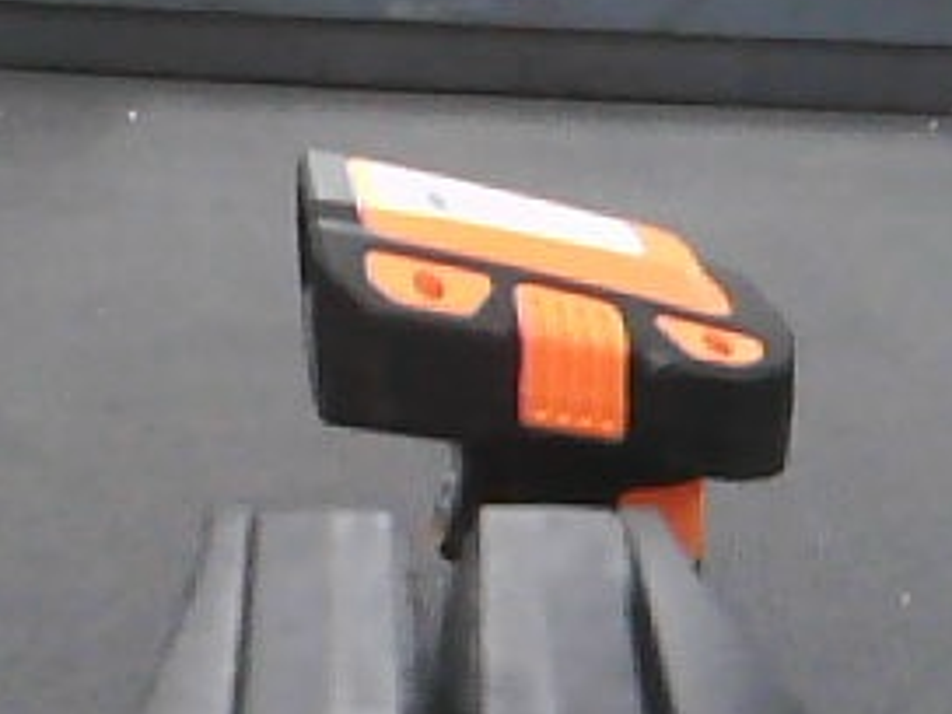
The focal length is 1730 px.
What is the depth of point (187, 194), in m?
0.834
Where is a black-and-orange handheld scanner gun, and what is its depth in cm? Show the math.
Position in the image: (593, 365)
Opposite edges: (306, 331), (784, 441)
Apparent size = sqrt((784 - 306)^2 + (441 - 331)^2) = 490 px
Actual size: about 9.4 cm
Depth = focal length * actual size / apparent size = 1730 * 9.4 / 490 = 33.2 cm
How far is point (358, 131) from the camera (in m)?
0.920
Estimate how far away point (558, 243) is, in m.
0.332
